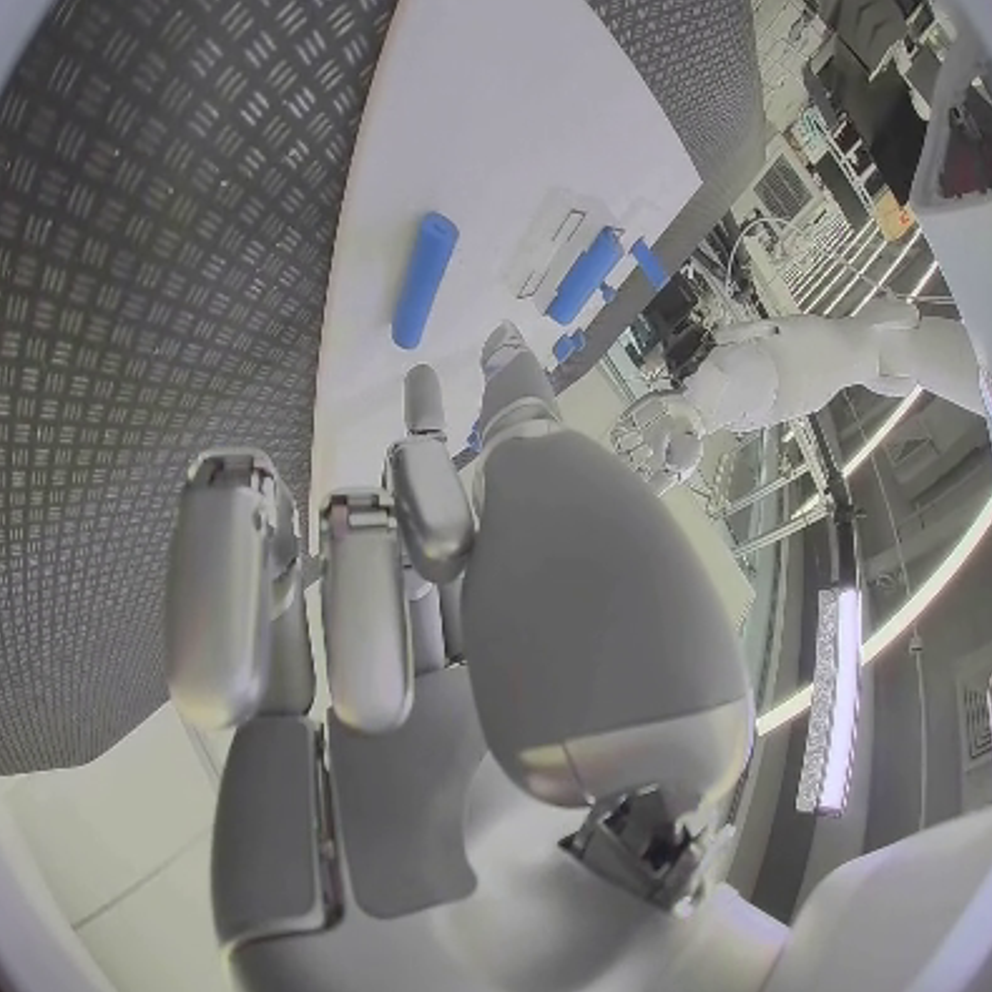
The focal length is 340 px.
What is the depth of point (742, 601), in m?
1.12
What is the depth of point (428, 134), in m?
0.09
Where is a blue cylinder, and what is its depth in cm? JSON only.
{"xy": [423, 277], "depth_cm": 12.0}
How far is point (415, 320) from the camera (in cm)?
13.6
